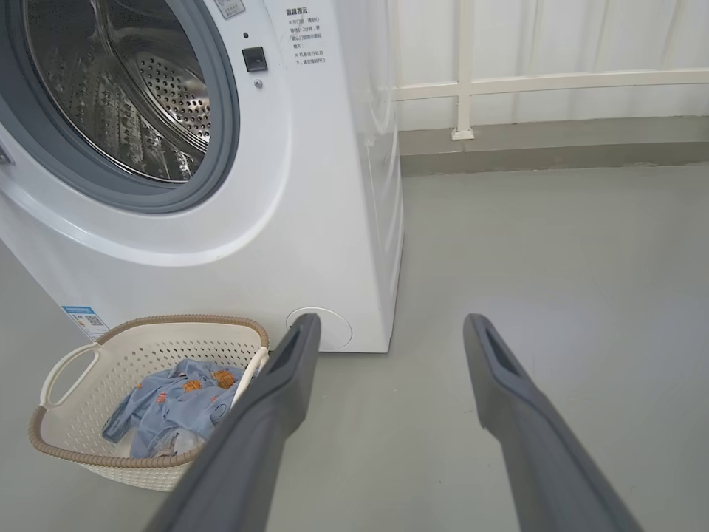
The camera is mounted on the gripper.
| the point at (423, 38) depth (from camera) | 1.028 m. |
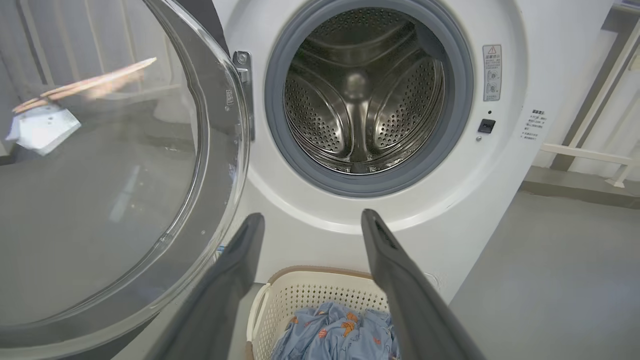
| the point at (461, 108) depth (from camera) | 0.367 m. |
